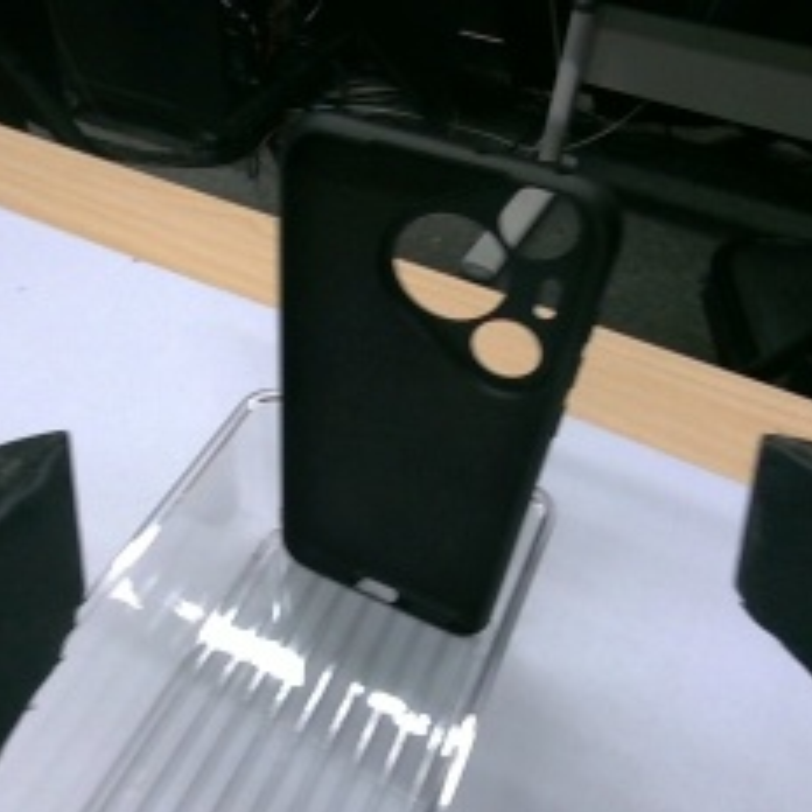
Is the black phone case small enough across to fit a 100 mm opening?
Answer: yes
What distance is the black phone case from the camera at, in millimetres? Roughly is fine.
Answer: Estimated at 216 mm.
